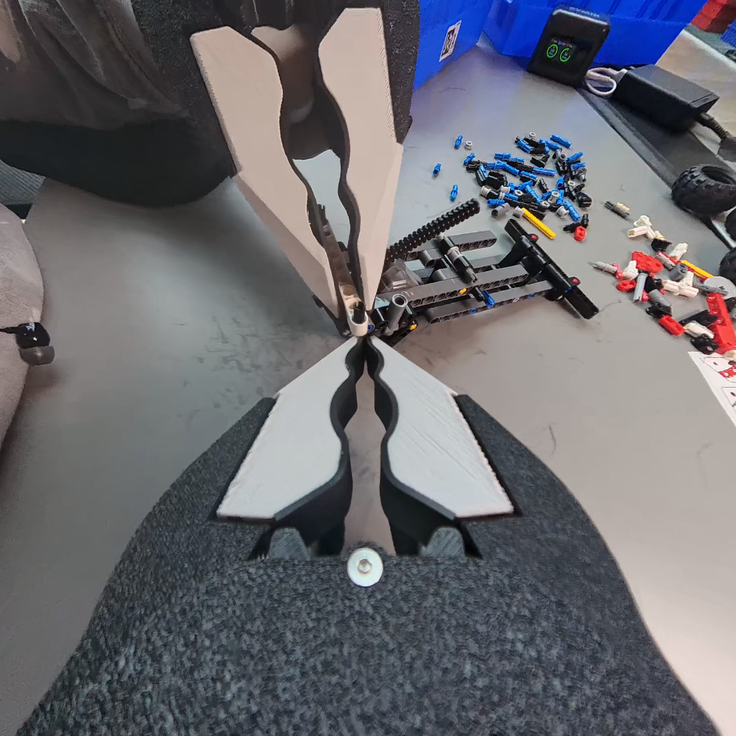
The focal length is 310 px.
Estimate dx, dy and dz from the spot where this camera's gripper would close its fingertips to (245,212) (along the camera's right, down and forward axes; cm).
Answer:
(-9.7, -10.9, 9.2)

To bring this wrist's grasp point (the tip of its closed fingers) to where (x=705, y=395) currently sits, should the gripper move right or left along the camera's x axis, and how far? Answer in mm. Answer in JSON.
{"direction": "right", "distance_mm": 228}

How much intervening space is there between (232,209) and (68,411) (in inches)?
6.95

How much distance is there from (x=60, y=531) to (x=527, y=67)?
0.68 metres

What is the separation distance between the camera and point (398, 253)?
0.16 m

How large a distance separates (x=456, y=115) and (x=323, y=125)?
12.39 inches

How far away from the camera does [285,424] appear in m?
0.09

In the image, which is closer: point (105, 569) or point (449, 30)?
point (105, 569)

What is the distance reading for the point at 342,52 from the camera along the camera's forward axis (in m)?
0.11

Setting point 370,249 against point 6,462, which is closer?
point 370,249

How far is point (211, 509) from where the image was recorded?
0.211 ft

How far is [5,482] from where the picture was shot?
0.14m

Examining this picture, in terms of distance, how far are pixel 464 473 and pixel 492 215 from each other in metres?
0.27

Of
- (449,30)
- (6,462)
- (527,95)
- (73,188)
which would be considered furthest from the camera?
(527,95)

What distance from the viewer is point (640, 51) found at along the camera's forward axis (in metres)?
0.47

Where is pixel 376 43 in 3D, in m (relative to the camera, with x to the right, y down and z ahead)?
(0.003, -0.113, 0.108)

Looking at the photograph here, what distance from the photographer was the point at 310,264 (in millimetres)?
125

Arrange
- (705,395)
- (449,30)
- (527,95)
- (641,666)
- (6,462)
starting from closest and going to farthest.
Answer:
1. (641,666)
2. (6,462)
3. (705,395)
4. (449,30)
5. (527,95)

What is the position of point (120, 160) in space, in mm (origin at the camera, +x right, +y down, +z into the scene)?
(-181, -152, 226)

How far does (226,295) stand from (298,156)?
0.312 ft

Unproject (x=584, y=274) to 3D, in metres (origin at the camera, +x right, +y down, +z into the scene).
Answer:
(0.177, -0.077, 0.253)

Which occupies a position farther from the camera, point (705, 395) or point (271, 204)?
point (705, 395)

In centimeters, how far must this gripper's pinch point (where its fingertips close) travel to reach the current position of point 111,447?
14.1

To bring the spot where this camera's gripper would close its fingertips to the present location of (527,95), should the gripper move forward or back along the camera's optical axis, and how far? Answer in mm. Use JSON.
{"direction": "forward", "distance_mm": 246}

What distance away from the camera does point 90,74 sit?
189 millimetres

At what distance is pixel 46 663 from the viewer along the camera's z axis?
0.389ft

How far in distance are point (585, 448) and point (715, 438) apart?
0.299ft
